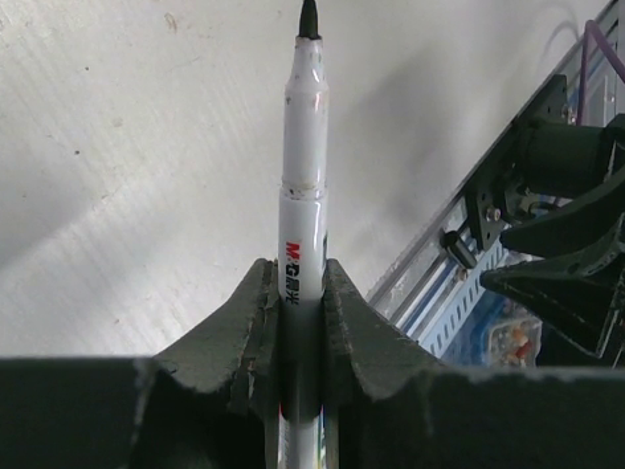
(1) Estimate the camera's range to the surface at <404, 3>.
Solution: 28.2 centimeters
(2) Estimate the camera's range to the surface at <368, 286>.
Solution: 31.8 centimeters
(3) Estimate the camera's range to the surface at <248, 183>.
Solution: 22.6 centimeters
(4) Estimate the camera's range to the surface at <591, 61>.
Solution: 56.4 centimeters
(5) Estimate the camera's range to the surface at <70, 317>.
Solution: 17.8 centimeters
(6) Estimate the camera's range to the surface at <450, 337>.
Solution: 43.1 centimeters
